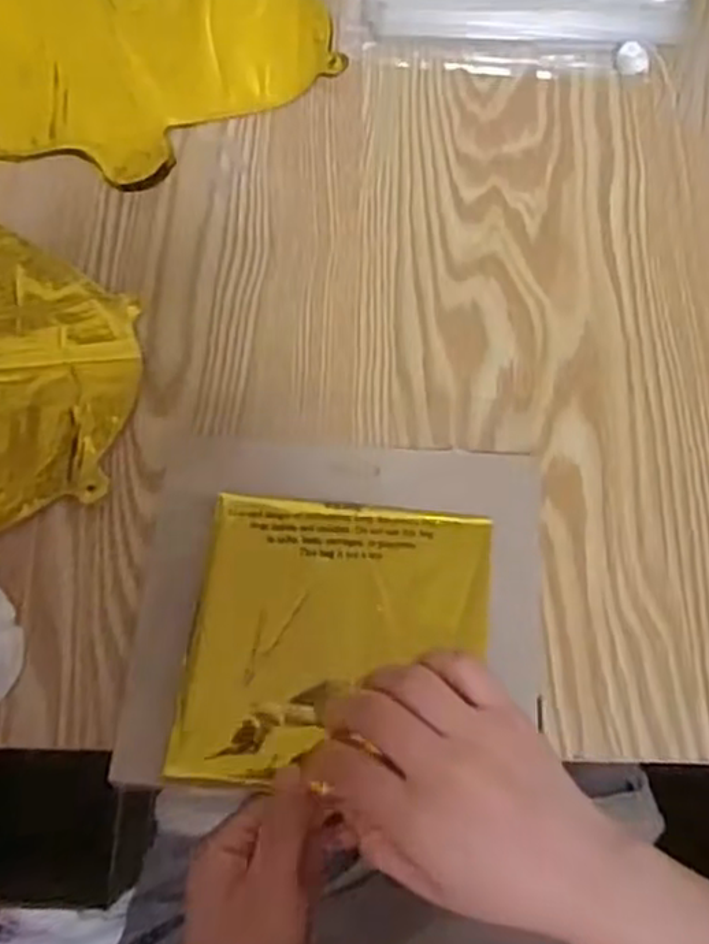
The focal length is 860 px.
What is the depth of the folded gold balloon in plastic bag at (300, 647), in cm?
40.8
